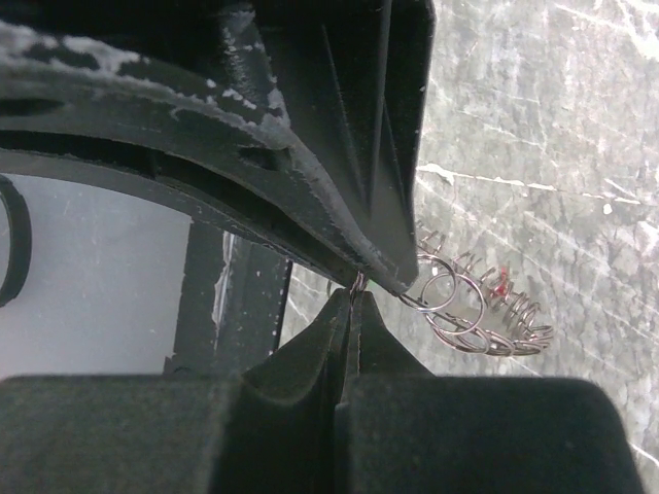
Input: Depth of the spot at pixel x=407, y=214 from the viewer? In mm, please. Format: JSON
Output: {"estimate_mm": 127}
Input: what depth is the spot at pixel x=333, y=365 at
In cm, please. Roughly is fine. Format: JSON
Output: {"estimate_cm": 8}
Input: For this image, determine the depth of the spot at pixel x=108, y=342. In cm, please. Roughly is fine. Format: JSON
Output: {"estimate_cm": 52}
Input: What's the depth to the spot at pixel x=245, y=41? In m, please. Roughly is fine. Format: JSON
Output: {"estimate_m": 0.06}
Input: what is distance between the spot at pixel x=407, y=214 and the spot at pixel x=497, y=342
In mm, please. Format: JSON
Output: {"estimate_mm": 274}
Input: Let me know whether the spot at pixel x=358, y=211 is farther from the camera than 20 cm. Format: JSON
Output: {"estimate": false}
